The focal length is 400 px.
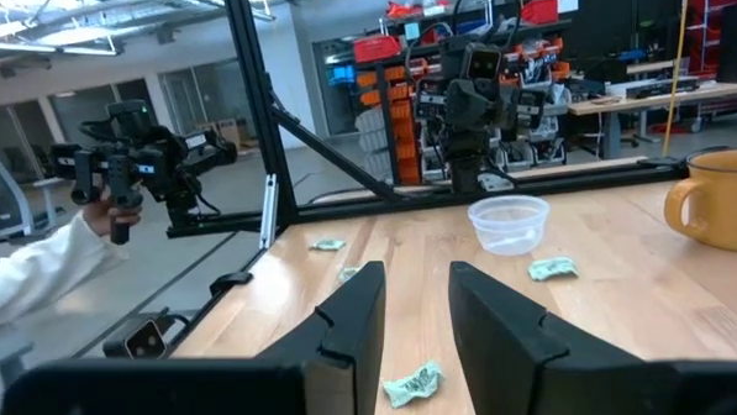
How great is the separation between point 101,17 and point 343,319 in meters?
6.271

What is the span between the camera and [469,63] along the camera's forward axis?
56.8 centimetres

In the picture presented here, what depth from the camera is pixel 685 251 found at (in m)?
0.453

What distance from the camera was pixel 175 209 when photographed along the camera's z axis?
81.7 cm

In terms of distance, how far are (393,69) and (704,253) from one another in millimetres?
2240

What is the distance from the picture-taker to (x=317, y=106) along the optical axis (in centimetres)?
549.6

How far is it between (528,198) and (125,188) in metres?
0.642

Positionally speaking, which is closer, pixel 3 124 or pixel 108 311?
pixel 108 311

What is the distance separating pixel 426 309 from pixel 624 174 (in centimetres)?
49.4

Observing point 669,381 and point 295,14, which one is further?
point 295,14

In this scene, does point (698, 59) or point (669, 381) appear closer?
point (669, 381)

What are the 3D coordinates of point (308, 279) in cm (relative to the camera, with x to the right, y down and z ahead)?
(-8.4, 10.1, 55.8)

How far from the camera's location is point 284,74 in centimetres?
540.6

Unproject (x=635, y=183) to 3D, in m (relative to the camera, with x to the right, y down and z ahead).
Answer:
(0.467, -0.042, 0.685)

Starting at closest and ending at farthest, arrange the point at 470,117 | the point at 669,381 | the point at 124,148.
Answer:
the point at 669,381
the point at 470,117
the point at 124,148

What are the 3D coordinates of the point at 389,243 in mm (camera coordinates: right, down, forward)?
(33, 57, 628)

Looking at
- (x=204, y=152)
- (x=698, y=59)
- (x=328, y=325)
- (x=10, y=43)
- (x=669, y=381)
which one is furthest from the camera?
(x=10, y=43)

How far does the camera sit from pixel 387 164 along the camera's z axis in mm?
2742

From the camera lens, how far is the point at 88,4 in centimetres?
442.8

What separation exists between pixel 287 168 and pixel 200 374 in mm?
779

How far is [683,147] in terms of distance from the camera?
339.3 cm

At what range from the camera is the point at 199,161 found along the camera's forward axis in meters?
0.862

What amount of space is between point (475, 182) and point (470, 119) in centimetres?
20.9
